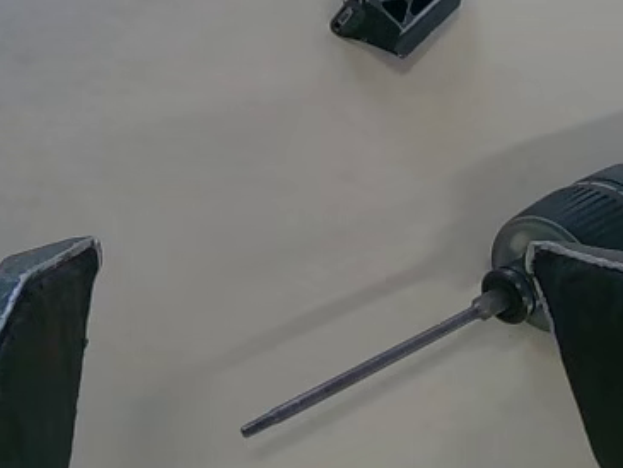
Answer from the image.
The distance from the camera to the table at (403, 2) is 224 mm.
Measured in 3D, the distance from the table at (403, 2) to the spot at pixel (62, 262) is 172 mm.
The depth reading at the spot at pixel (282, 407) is 162 mm.
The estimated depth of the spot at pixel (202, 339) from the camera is 163 mm.
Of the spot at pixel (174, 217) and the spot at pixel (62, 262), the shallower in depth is the spot at pixel (62, 262).
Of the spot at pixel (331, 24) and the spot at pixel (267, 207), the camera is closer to the spot at pixel (267, 207).
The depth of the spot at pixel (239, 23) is 216 mm.
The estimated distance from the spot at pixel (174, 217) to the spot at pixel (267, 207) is 26 mm.
